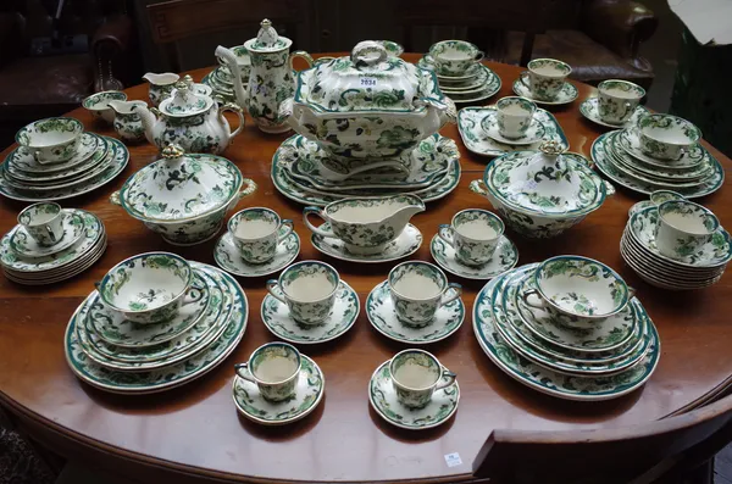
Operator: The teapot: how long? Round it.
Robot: Approximately 0.2 m.
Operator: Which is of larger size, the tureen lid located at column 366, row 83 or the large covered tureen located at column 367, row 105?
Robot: my pick is the large covered tureen
